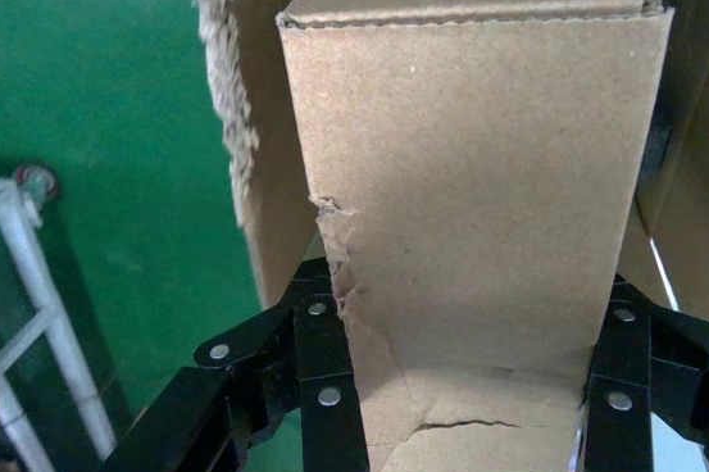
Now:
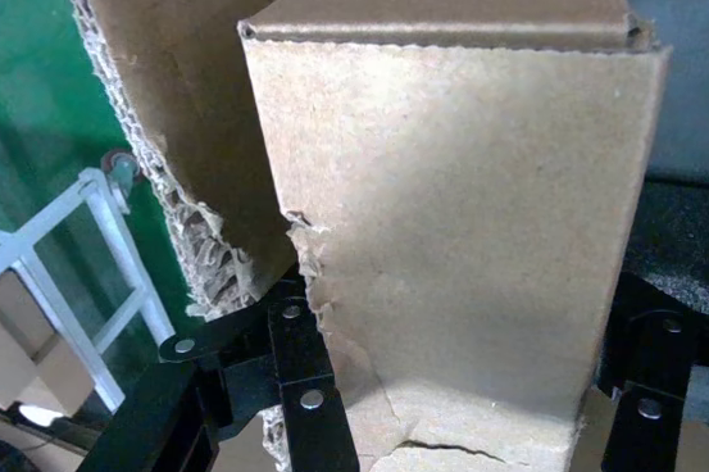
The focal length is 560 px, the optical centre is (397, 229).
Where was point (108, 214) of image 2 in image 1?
[17, 226]
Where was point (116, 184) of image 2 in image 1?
[28, 195]
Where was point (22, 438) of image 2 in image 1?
out of view
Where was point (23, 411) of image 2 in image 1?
out of view
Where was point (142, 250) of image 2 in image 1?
[52, 267]
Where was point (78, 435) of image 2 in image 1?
out of view
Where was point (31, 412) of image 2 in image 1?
out of view
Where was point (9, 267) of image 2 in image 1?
out of view
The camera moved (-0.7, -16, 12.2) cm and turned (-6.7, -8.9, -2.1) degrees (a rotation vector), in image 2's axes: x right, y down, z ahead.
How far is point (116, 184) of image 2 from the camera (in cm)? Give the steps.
In image 1: (28, 195)
Lens distortion: small
With the camera's turn undone = (28, 195) rotated by (6.7, 8.9, 2.1) degrees = (140, 123)
Disparity in y = 123 - 184 = -61 px
Pixels from centre = 123 - 229 = -106 px
Depth = (focal length * move down - pixels from centre * move ahead) / disparity = (560 * (-16) - (-106) * 12.2) / (-61) = (-8960 - (-1293.2)) / (-61) = -7666.8 / (-61) = 125.7 cm
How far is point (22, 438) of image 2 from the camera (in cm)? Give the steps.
In image 1: out of view, so can't triangulate
Estimated depth ~ 142.0 cm
